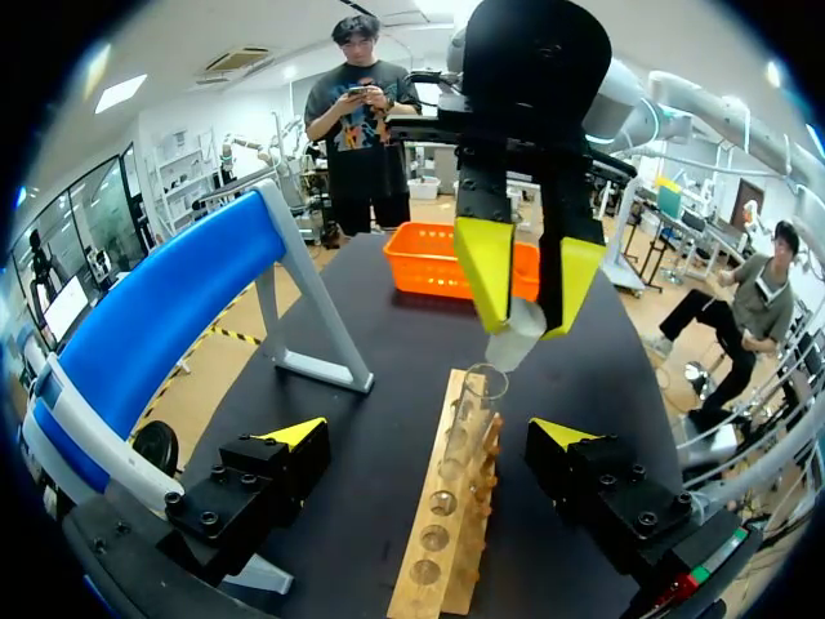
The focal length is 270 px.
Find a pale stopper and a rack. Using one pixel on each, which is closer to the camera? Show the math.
Pale stopper: pixel (513, 343), depth ~ 9.5 cm
Rack: pixel (438, 555), depth ~ 14.5 cm
Depths: 9.5 < 14.5
Answer: pale stopper
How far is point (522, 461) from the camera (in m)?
0.279
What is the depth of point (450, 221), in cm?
281.8
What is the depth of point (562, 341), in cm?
42.4
